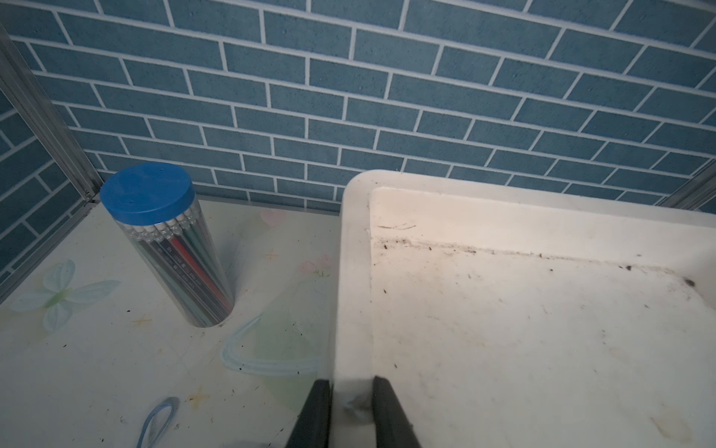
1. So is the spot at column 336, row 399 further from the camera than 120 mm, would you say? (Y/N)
N
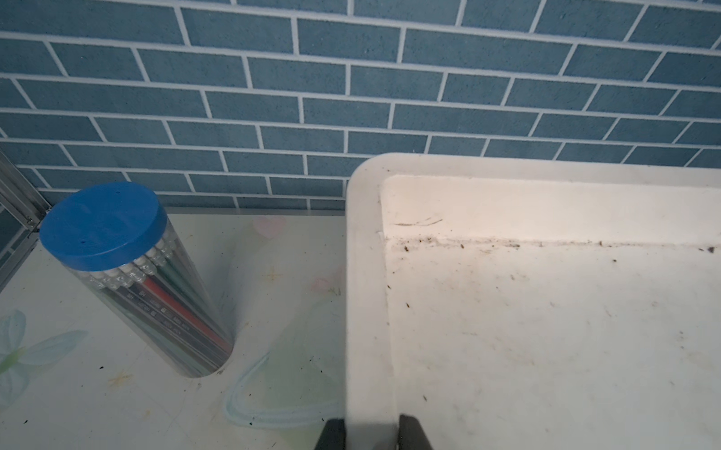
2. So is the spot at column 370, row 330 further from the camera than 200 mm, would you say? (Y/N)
N
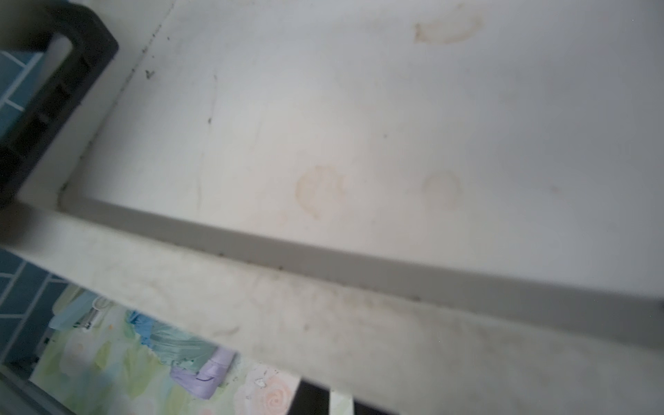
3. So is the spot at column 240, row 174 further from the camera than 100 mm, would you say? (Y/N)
N
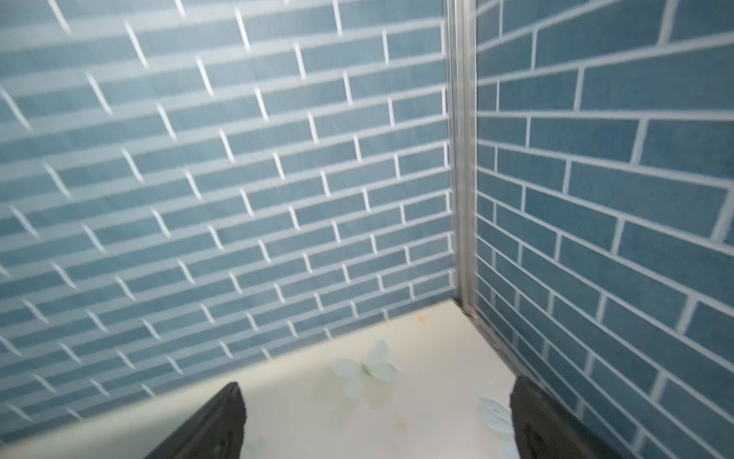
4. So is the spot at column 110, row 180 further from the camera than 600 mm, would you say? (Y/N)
N
